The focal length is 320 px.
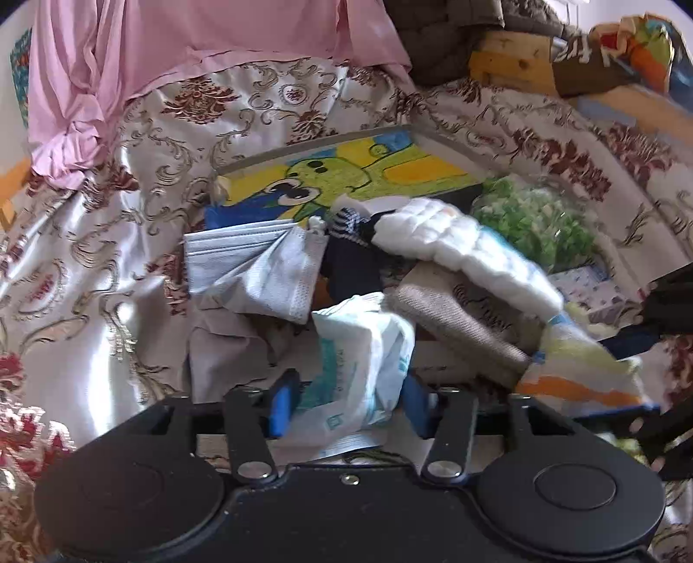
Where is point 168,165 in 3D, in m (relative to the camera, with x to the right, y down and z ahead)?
(-0.298, -0.218, 0.438)

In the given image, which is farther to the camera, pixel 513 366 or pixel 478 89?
pixel 478 89

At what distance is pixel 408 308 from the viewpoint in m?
0.161

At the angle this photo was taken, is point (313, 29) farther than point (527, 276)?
Yes

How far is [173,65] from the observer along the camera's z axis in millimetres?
612

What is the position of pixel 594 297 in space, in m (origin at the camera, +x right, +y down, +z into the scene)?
(0.206, -0.001, 0.219)

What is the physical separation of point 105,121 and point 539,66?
3.416ft

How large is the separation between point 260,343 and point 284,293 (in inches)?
1.75

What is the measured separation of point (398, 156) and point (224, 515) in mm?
522

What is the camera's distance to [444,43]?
0.608 meters

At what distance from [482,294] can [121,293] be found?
0.264m

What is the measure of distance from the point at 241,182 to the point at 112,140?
36.8 cm

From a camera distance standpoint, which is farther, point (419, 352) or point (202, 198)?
point (202, 198)

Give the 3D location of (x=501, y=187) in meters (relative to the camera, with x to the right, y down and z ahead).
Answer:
(0.161, -0.119, 0.306)

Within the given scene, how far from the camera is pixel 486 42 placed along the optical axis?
0.576 metres

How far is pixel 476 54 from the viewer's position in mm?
607

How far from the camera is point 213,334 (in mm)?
197

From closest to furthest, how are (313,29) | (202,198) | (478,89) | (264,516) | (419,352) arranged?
(264,516) < (419,352) < (202,198) < (478,89) < (313,29)

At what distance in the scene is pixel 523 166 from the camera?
1.388 ft

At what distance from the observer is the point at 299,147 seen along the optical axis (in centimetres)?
47.5

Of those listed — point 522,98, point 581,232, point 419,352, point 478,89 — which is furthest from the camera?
point 478,89

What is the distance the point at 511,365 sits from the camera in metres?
0.160

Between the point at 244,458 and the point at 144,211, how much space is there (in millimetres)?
475
